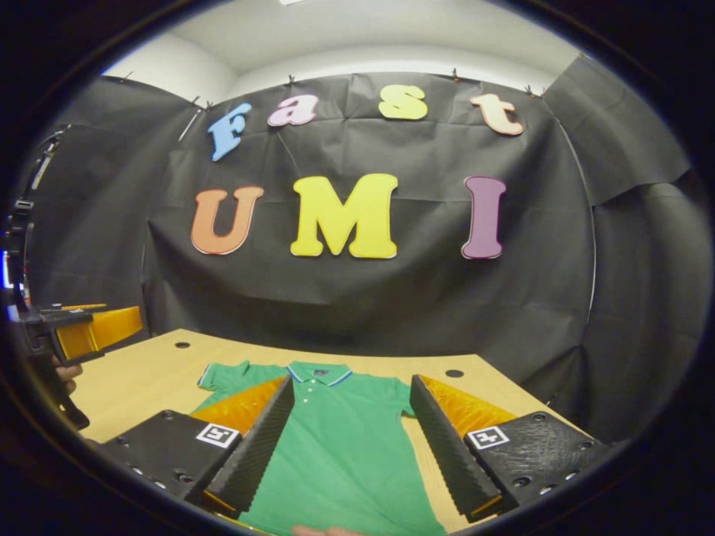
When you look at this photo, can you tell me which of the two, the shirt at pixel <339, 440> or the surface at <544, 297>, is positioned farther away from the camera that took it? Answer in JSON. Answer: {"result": "surface at <544, 297>"}
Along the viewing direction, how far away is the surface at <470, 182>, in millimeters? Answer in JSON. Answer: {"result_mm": 666}
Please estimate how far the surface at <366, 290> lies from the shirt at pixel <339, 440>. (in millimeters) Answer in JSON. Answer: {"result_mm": 507}
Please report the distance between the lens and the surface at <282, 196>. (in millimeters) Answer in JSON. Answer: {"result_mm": 774}
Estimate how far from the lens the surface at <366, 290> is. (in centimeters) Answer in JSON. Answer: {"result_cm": 73.8}
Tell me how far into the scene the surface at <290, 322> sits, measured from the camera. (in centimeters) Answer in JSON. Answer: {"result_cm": 76.4}
